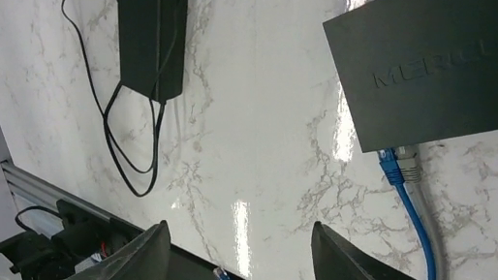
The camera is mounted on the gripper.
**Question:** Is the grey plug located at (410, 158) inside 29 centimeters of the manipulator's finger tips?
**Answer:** Yes.

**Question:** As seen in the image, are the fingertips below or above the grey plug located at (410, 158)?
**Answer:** Below.

